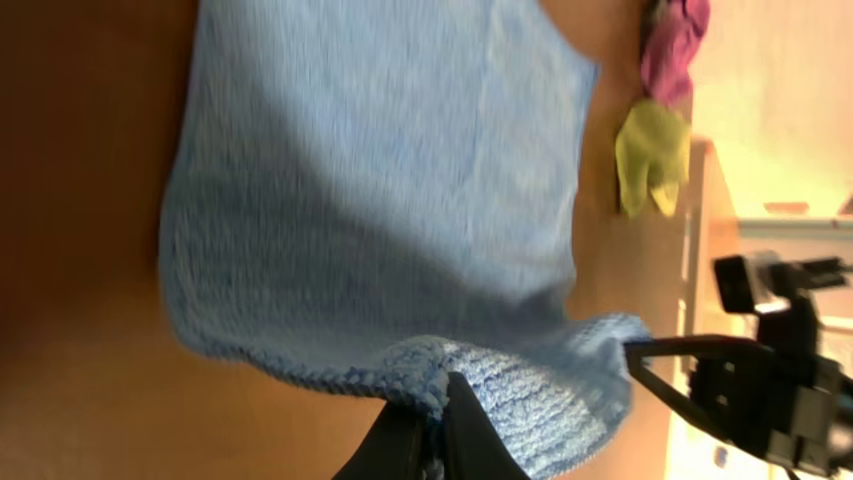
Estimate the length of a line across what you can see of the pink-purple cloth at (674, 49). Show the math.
Real size ~ 5.7 cm
Opposite edges: (648, 43), (694, 54)
Size in the image = sqrt((694 - 648)**2 + (54 - 43)**2) = 47 px
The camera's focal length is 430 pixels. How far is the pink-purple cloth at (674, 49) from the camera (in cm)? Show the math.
Distance = focal length * real size / size in the image = 430 * 5.7 / 47 = 52.1 cm
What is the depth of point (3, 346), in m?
0.09
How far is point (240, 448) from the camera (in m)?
0.14
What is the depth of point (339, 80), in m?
0.16
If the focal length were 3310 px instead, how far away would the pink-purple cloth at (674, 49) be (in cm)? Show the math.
Distance = focal length * real size / size in the image = 3310 * 5.7 / 47 = 401.4 cm
